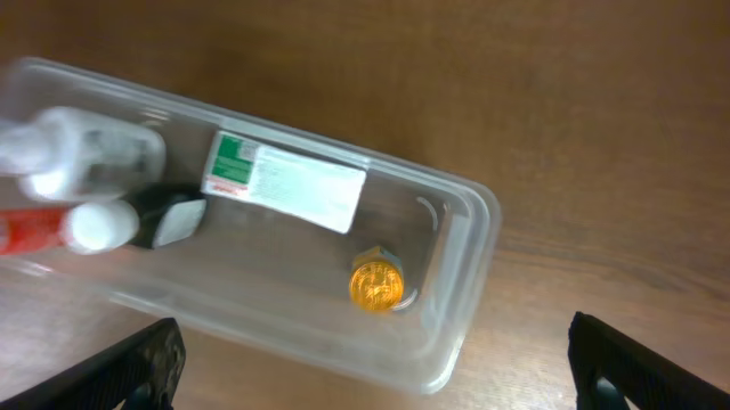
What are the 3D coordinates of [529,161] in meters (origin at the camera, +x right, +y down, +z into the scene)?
(0.143, -0.036, 0.314)

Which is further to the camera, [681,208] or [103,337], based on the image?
[103,337]

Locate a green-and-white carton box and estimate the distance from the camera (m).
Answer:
[285,180], 0.291 m

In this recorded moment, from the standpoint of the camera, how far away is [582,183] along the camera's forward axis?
0.312 meters

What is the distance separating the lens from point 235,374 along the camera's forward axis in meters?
0.333

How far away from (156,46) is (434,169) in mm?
269

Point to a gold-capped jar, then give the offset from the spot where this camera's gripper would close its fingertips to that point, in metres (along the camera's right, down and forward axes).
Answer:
(376, 284), offset (0.011, 0.024, 0.174)

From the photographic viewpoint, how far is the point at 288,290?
1.076 feet

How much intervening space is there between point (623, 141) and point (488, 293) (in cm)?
17.1

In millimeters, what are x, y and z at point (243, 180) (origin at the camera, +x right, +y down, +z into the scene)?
(-94, -18, 293)

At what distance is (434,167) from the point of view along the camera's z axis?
31.8cm

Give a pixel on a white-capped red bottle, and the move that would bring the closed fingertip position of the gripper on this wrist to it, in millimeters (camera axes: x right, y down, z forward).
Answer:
(47, 228), offset (-205, -19, 144)

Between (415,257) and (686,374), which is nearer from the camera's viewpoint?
(686,374)

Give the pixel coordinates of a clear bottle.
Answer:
[84,148]

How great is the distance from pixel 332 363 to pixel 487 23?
0.325 meters

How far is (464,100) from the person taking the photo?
12.43 inches

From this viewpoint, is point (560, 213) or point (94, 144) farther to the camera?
point (560, 213)

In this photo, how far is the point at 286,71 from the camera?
1.059 feet

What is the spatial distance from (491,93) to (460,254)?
0.490ft

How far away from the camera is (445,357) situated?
0.238 meters

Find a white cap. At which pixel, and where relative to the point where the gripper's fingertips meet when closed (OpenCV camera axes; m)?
(100, 227), offset (-0.153, -0.021, 0.121)

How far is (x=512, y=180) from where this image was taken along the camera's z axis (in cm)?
31.6
